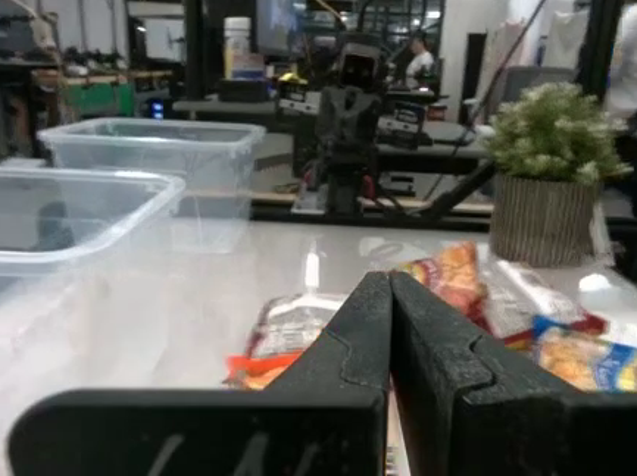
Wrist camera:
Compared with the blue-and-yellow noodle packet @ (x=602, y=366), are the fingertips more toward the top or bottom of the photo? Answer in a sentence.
The fingertips are closer to the top edge than the blue-and-yellow noodle packet @ (x=602, y=366).
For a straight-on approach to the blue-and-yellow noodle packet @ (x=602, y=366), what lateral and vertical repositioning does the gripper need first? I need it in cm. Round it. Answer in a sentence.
Move 19 cm right and 17 cm down to align with the blue-and-yellow noodle packet @ (x=602, y=366).
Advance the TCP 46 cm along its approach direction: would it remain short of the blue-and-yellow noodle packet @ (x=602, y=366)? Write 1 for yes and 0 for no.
0
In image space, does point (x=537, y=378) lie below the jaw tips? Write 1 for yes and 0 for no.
1.
